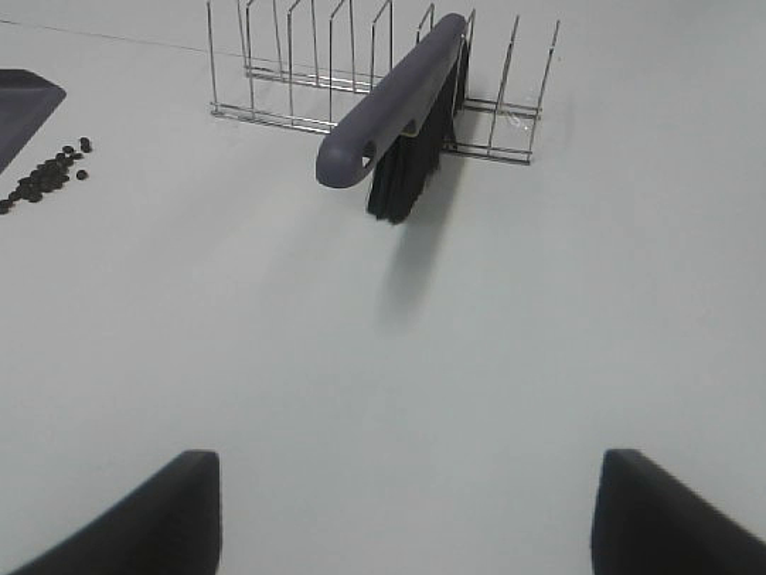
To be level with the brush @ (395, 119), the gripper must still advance 0.36 m.
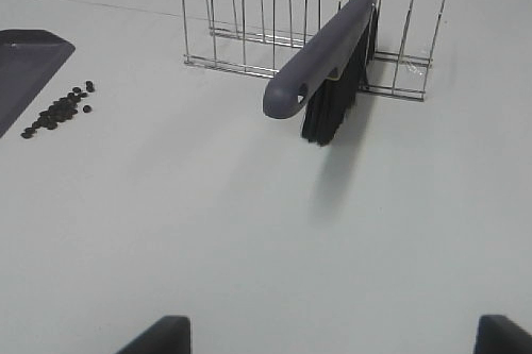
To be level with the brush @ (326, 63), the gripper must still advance 0.37 m.
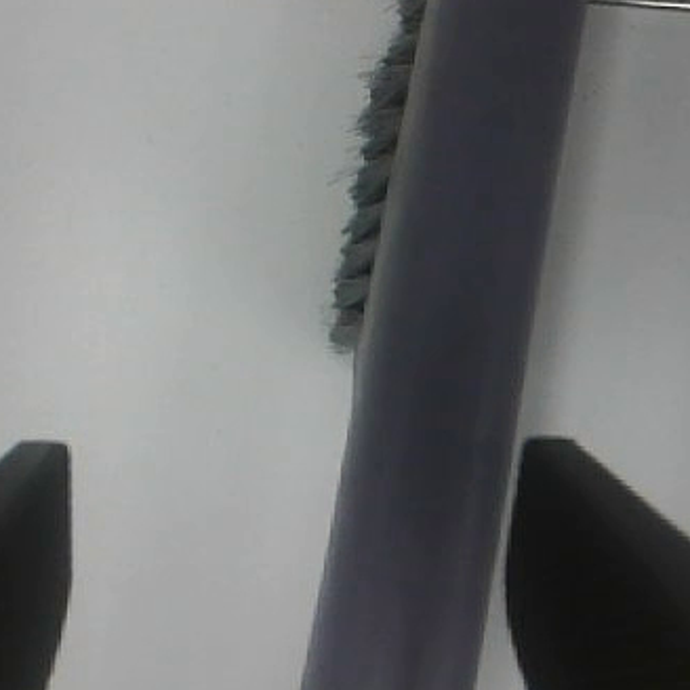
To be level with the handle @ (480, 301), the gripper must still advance 0.06 m.
